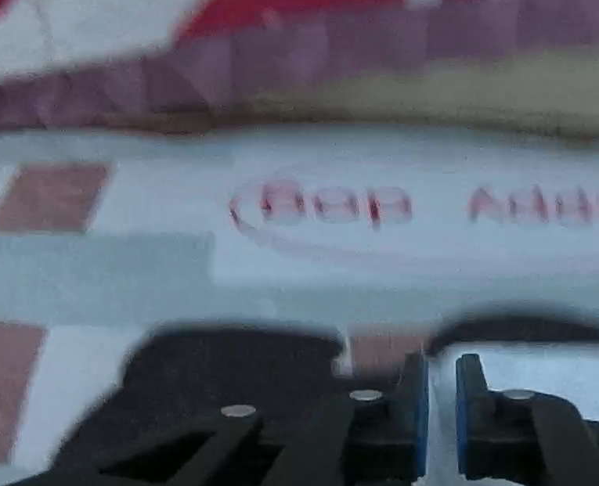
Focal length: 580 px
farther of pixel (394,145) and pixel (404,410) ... pixel (394,145)
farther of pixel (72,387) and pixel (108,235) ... pixel (108,235)
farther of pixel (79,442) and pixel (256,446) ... pixel (79,442)
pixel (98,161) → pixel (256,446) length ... 288 mm
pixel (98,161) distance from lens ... 341 mm
